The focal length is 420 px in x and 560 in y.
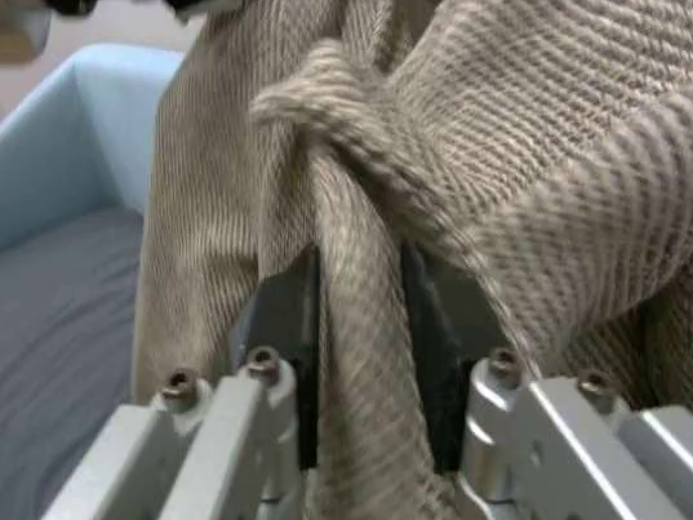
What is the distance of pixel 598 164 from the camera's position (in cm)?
12.6

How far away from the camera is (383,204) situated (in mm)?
128

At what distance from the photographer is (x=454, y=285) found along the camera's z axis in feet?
0.36

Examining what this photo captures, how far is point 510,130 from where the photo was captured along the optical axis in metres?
0.13

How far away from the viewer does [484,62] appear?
0.14m

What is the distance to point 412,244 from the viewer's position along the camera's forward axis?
0.13 metres

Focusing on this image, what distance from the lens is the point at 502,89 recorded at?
5.42 inches

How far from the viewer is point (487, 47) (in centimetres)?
14.0

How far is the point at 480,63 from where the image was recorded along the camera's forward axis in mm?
141
